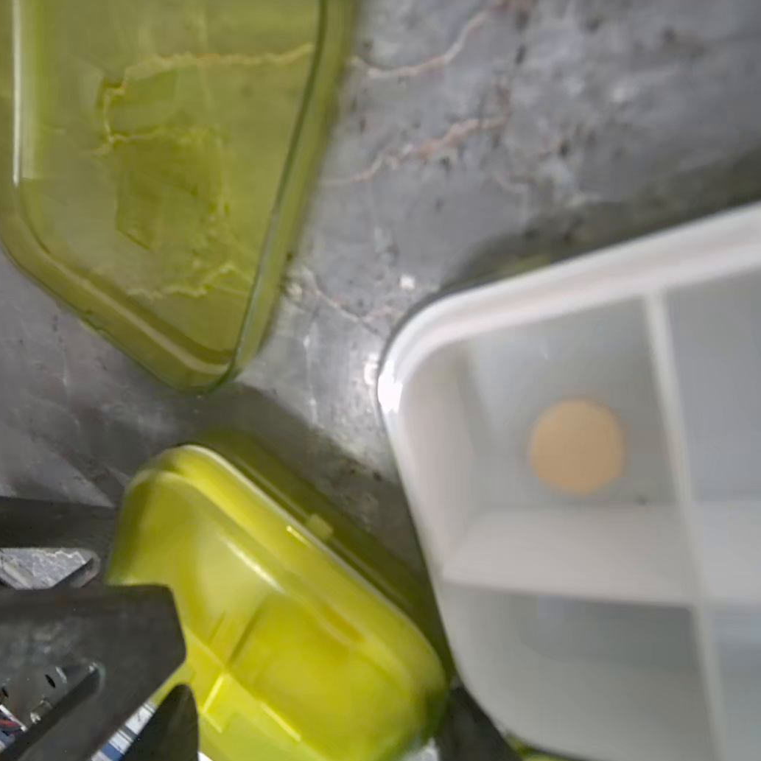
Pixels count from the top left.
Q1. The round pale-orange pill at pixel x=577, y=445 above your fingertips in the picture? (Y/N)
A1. Y

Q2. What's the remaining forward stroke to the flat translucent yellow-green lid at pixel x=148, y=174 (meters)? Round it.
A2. ~0.04 meters

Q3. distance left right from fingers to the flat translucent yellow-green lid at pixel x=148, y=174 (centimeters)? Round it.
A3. left by 3 centimeters

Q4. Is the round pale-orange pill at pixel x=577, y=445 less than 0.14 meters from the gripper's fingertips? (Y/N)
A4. Y

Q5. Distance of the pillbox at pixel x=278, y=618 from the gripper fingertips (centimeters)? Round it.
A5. ~2 centimeters

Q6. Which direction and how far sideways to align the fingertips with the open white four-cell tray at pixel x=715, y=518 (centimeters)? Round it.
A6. right by 5 centimeters

